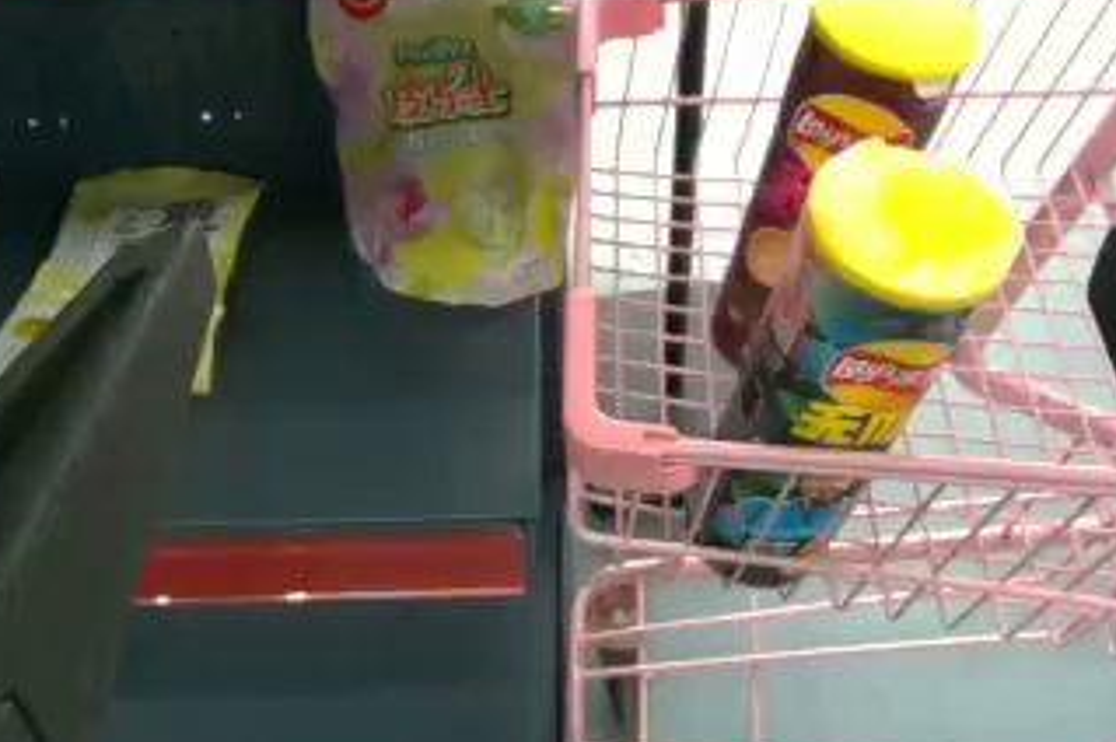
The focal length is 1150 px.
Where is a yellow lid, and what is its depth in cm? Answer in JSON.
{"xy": [918, 232], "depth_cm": 36.4}
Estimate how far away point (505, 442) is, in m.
0.69
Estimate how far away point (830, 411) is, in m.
0.40
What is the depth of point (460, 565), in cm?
66.3
